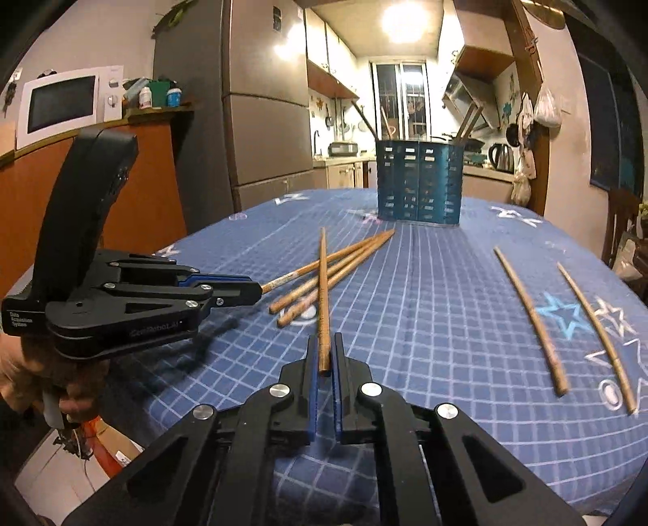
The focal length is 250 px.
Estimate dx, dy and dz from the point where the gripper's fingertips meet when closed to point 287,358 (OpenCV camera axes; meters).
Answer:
(-0.023, 0.015, 0.019)

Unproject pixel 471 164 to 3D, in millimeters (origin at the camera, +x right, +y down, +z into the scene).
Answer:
(1212, -904, 1632)

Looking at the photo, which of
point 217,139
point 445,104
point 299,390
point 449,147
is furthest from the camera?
point 445,104

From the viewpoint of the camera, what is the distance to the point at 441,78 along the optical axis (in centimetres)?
224.8

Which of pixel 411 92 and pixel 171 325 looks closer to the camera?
pixel 171 325

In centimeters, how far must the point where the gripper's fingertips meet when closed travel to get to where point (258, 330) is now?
6.5

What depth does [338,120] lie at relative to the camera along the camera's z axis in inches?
116.24

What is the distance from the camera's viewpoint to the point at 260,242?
348mm

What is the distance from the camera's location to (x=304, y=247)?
1.043 ft

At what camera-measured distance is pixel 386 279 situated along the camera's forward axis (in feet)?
0.75

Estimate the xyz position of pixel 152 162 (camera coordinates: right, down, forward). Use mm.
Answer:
(-609, -403, 668)

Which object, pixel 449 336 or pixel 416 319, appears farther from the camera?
pixel 416 319

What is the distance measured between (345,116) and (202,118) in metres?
2.81

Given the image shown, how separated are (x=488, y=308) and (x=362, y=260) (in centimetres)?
13.9

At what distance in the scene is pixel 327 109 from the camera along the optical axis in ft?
8.92

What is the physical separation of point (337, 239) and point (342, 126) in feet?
10.94

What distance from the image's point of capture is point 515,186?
105.3 centimetres

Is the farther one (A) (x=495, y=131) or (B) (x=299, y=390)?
(A) (x=495, y=131)

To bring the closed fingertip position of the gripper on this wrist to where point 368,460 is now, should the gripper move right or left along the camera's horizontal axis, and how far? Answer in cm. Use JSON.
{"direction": "right", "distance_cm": 1.8}

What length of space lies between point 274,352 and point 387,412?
101 mm

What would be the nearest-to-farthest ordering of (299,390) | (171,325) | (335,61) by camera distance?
(299,390) < (171,325) < (335,61)

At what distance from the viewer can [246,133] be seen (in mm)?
763

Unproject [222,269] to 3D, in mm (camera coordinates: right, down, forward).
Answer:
(-117, -7, 276)

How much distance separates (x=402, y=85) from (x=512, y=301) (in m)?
3.67

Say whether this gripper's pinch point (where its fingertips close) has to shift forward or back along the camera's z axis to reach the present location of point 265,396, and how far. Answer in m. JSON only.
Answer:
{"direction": "back", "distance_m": 0.055}

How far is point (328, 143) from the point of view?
2.89 meters

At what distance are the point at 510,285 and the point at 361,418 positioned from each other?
0.22 meters
